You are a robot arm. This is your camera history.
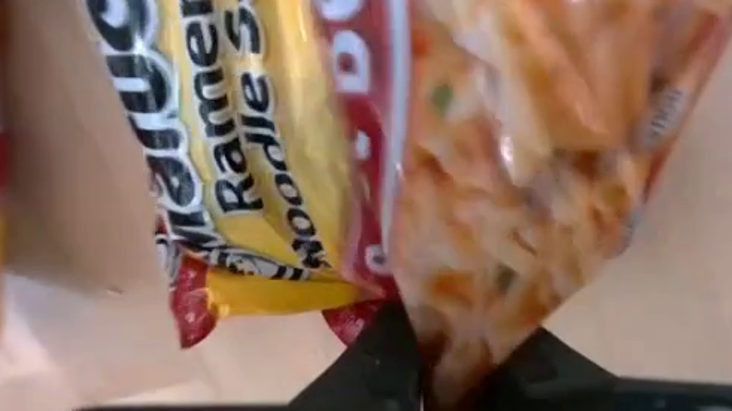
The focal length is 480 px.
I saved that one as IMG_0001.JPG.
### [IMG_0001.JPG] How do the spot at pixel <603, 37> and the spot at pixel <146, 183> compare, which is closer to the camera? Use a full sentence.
Comparing the spot at pixel <603, 37> and the spot at pixel <146, 183>, the smaller distance from the camera belongs to the spot at pixel <603, 37>.

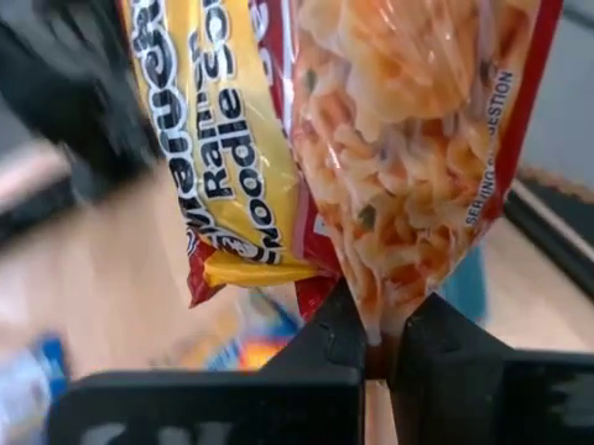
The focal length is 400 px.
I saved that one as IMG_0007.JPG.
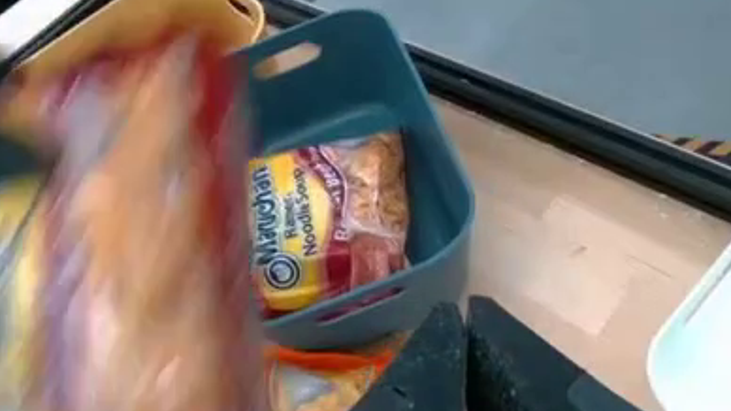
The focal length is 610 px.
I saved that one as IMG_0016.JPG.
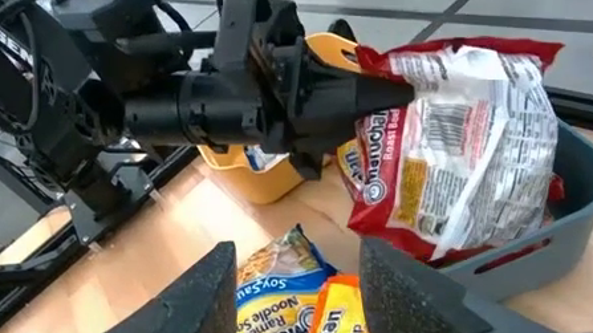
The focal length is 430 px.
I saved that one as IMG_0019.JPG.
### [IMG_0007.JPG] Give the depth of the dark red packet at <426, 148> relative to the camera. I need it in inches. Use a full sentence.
The dark red packet at <426, 148> appears at a camera distance of 2.8 in.

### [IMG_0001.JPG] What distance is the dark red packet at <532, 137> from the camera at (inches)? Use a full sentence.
Relative to the camera, the dark red packet at <532, 137> sits at a depth of 2.6 in.

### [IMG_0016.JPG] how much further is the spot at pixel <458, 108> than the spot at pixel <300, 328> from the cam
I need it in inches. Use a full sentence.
The distance from the camera to the spot at pixel <458, 108> exceeds that to the spot at pixel <300, 328> by 5.6 in.

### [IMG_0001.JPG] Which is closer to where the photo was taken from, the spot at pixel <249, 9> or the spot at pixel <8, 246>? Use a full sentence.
Weighing the spot at pixel <249, 9> against the spot at pixel <8, 246> for camera distance, the nearer is the spot at pixel <249, 9>.

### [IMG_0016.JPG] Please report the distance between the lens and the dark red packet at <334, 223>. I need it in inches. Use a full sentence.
Looking through the camera, the dark red packet at <334, 223> is about 14.0 in away.

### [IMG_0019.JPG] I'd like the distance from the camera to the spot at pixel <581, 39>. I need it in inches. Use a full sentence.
The distance from the camera to the spot at pixel <581, 39> is 67.8 in.

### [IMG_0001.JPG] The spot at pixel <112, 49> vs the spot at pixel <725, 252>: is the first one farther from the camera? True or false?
False

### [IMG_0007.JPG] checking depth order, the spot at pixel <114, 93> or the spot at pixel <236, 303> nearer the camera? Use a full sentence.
In the comparison between the spot at pixel <114, 93> and the spot at pixel <236, 303>, the closer to the camera is the spot at pixel <236, 303>.

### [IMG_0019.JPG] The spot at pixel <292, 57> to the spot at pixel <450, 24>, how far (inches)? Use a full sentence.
The distance of the spot at pixel <292, 57> from the spot at pixel <450, 24> is about 83.3 in.

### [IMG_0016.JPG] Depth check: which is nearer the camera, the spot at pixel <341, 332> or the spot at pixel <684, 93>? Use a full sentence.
In the comparison between the spot at pixel <341, 332> and the spot at pixel <684, 93>, the closer to the camera is the spot at pixel <341, 332>.

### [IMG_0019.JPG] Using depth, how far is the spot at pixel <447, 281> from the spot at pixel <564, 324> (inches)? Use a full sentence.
The spot at pixel <447, 281> and the spot at pixel <564, 324> sit about 10.6 in from each other.

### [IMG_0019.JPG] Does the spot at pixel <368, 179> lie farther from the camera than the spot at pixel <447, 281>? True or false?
True

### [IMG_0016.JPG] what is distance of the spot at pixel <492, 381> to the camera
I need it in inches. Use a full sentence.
Along the camera's viewing axis, the spot at pixel <492, 381> is 3.1 in out.

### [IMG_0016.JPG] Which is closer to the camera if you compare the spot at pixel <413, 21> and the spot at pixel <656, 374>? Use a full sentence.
Comparing the spot at pixel <413, 21> and the spot at pixel <656, 374>, the smaller distance from the camera belongs to the spot at pixel <656, 374>.

